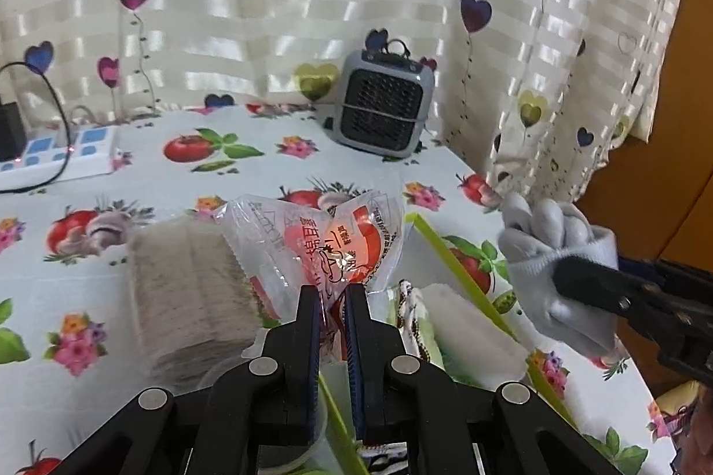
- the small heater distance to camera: 17 in.
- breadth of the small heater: 5 in.
